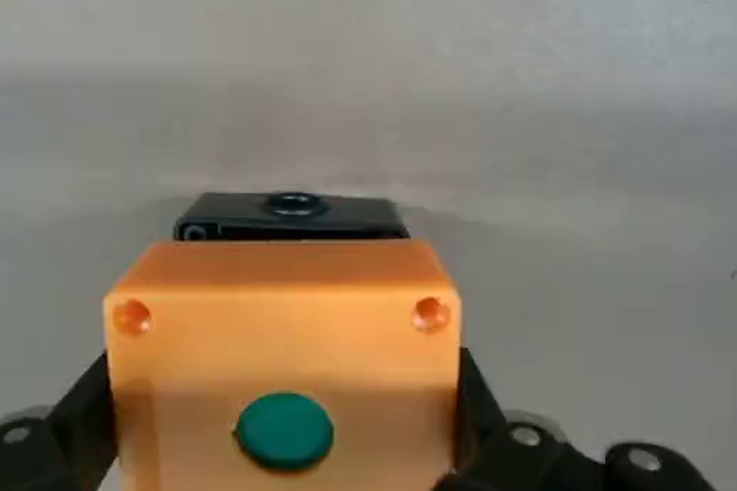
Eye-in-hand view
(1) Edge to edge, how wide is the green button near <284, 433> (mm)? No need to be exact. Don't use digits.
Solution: twenty millimetres
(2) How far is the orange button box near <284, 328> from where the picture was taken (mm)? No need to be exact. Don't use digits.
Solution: one hundred sixteen millimetres
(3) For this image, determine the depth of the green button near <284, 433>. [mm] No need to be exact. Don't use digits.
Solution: one hundred twenty millimetres
